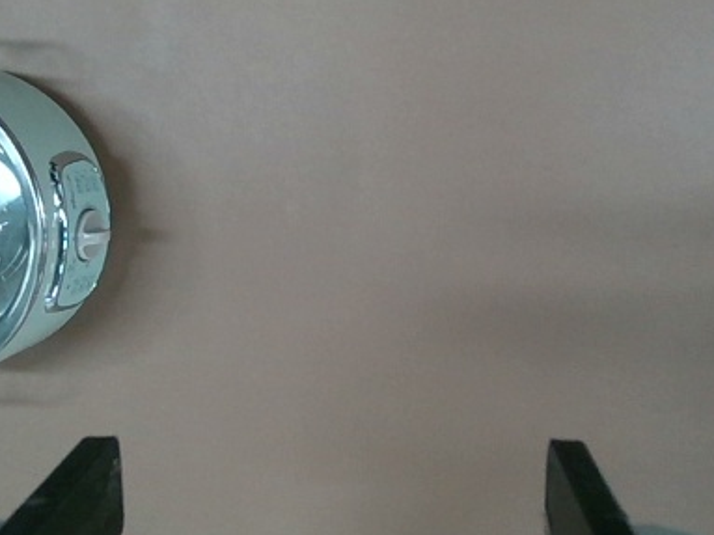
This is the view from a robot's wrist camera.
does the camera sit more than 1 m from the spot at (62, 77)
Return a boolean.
false

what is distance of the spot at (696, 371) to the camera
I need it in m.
Seen from the camera, the spot at (696, 371) lies at a depth of 0.650 m.

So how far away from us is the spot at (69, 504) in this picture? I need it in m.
The spot at (69, 504) sits 0.133 m from the camera.

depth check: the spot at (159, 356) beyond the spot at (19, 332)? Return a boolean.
true

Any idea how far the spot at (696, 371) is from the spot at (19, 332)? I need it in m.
The distance of the spot at (696, 371) from the spot at (19, 332) is about 0.564 m.

